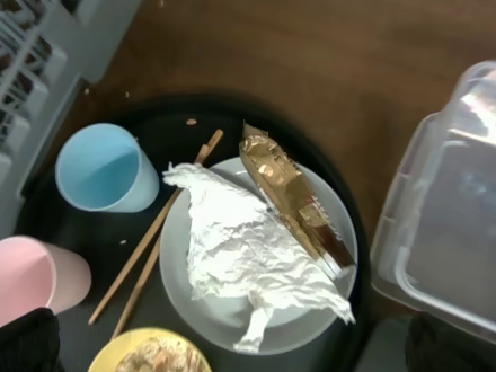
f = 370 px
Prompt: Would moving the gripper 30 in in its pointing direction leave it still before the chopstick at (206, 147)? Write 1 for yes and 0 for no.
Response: 0

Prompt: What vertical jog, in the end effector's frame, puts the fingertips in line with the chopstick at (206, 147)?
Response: down by 1.7 in

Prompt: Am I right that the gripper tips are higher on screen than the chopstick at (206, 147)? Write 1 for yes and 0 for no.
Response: 0

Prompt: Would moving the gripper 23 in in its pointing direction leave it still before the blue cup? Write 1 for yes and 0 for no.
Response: 0

